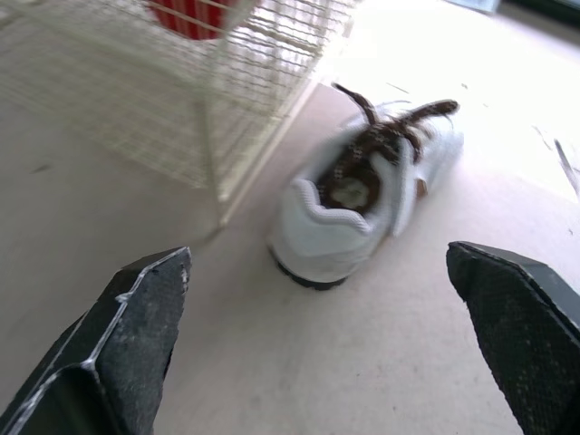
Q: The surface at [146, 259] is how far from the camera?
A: About 8.6 cm
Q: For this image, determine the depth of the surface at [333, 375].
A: About 17.0 cm
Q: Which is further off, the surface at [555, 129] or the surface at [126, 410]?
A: The surface at [555, 129]
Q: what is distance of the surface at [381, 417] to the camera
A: About 16.3 cm
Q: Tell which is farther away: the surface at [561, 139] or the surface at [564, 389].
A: The surface at [561, 139]
